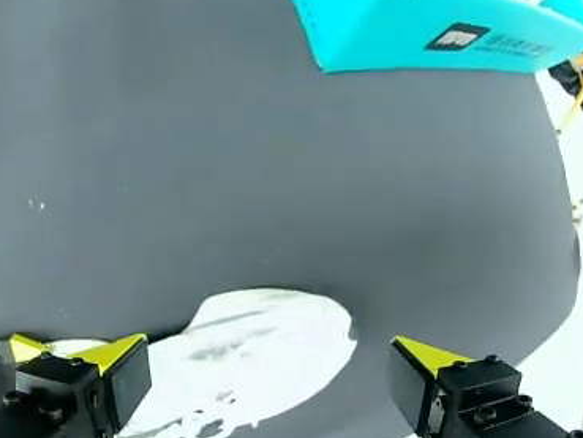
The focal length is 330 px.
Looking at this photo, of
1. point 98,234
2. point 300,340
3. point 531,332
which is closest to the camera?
point 300,340

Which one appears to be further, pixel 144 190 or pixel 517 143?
pixel 517 143

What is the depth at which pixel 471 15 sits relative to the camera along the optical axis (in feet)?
0.704

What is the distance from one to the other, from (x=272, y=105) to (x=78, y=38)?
0.217 meters

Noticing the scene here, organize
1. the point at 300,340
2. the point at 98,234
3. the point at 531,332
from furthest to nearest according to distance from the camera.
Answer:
the point at 531,332 > the point at 98,234 > the point at 300,340

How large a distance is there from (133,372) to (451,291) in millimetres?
332

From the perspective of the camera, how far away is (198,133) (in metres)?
0.279

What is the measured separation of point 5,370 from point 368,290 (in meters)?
0.374

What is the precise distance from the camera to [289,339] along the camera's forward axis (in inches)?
9.04

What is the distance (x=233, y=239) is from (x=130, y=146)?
0.123m

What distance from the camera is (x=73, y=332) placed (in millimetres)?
242

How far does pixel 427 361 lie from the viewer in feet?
0.280

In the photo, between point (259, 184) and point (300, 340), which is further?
point (259, 184)

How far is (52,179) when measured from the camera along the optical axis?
24.5cm

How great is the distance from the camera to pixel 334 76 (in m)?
0.312

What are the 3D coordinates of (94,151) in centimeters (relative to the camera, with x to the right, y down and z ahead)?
(-17.5, -6.2, 25.6)

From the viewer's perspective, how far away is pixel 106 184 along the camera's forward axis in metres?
0.258

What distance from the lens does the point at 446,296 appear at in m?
0.330

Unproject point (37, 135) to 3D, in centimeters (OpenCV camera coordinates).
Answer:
(-23.9, -8.1, 24.2)

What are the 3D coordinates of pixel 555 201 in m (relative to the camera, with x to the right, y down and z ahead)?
(0.401, -0.028, 0.390)

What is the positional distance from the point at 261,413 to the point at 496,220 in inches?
13.22
